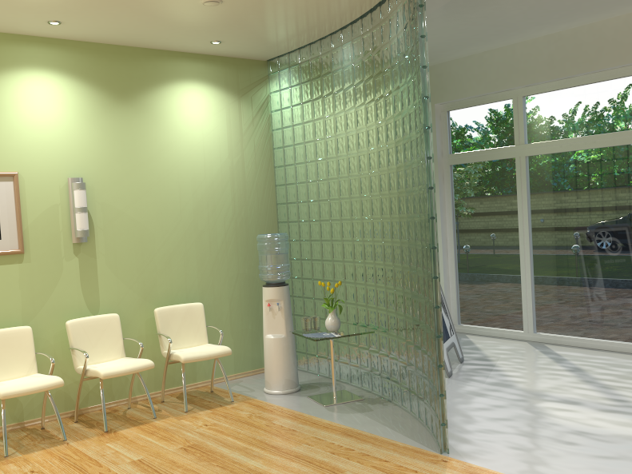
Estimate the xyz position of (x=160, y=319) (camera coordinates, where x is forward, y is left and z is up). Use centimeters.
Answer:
(666, 146, -77)

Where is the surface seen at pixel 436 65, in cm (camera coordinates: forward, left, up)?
(913, -156, 221)

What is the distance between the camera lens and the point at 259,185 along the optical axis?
7.62 metres

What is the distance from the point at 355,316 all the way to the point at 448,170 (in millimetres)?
3320

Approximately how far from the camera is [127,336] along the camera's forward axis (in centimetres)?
670

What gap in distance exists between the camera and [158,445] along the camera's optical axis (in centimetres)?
536

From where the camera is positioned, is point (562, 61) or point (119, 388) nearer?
point (119, 388)

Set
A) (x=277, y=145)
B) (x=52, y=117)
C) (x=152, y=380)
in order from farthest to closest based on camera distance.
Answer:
(x=277, y=145), (x=152, y=380), (x=52, y=117)

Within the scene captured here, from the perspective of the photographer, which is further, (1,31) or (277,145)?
(277,145)

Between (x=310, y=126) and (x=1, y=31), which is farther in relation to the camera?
(x=310, y=126)

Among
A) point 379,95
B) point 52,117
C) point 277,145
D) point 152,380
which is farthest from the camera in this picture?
point 277,145

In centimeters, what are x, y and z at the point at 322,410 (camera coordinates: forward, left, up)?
(602, -6, -148)

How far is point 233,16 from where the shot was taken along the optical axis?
5932 mm

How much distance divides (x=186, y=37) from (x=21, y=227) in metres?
2.23

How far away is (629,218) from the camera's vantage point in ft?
24.1

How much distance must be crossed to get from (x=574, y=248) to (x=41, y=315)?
5.57 metres

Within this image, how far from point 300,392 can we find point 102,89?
132 inches

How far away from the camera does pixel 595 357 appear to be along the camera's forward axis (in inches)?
288

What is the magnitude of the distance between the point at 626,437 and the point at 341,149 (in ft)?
11.3

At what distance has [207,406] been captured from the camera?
6396mm

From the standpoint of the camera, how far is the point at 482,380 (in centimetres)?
666

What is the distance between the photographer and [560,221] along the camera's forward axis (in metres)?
8.00

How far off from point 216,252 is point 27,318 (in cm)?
194
